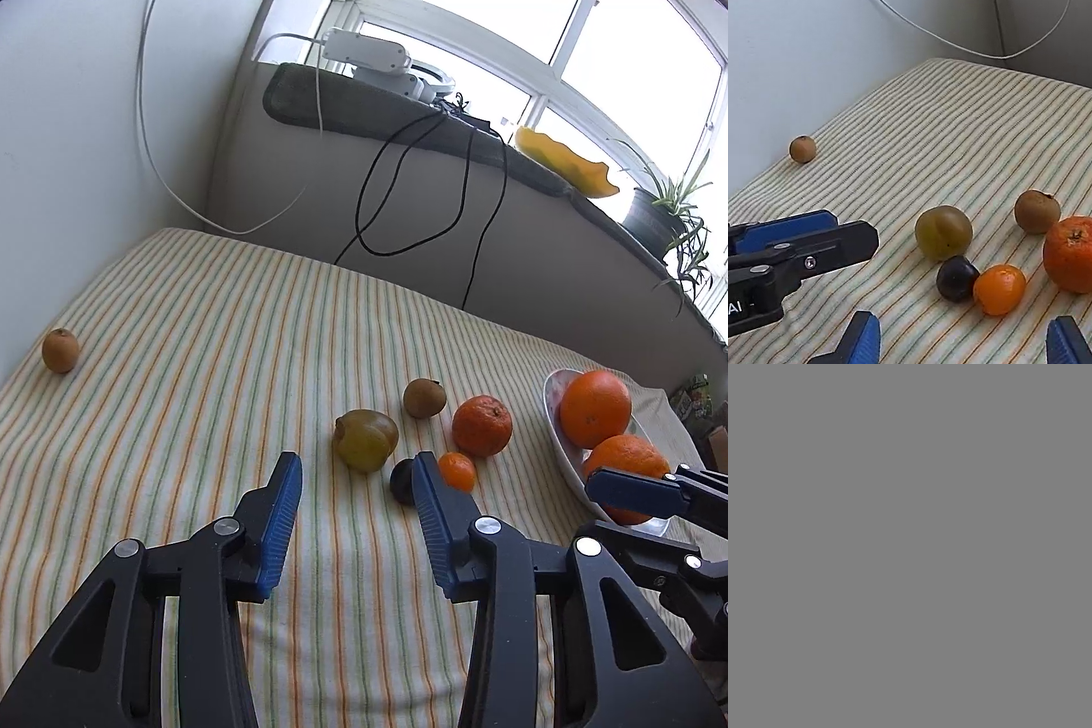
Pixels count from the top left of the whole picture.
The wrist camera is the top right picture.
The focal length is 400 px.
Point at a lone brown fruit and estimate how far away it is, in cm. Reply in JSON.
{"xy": [803, 148], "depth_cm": 34.3}
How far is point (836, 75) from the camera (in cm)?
38.5
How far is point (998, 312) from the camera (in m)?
0.203
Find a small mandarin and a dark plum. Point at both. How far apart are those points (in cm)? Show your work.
Small mandarin: pixel (999, 290), depth ~ 20.1 cm
Dark plum: pixel (955, 278), depth ~ 21.5 cm
Gap in the image plane ~ 2.3 cm
Depth gap = 21.5 - 20.1 = 1.4 cm
Total distance = sqrt(gap in the image plane**2 + depth gap**2) = sqrt(2.3**2 + 1.4**2) = 2.7 cm
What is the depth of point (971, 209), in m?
0.266
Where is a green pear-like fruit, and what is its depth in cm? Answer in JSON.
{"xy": [942, 232], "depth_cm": 23.1}
